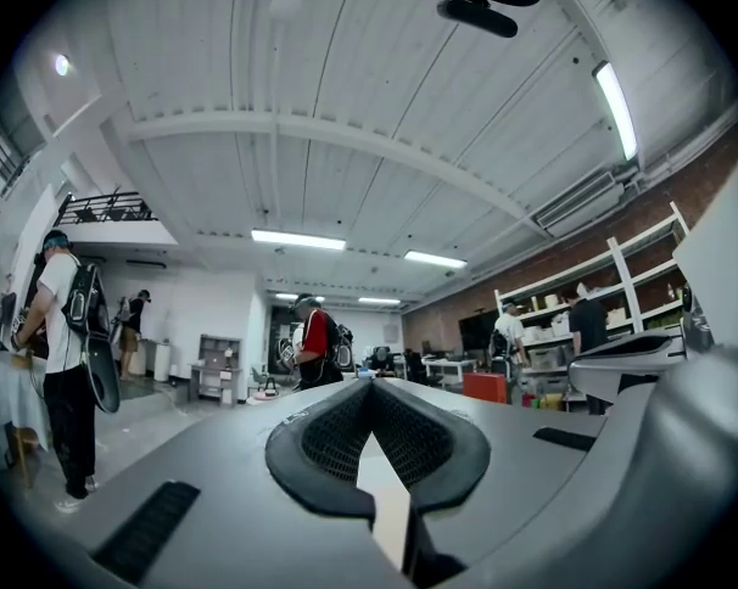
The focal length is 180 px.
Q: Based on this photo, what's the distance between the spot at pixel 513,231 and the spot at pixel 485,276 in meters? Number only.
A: 1.43
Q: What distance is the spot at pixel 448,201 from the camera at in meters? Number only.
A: 2.14
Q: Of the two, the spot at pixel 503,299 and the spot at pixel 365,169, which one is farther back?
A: spot at pixel 503,299
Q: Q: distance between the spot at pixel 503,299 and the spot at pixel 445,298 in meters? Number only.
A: 2.26
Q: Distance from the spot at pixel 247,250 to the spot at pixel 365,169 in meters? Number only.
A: 2.47
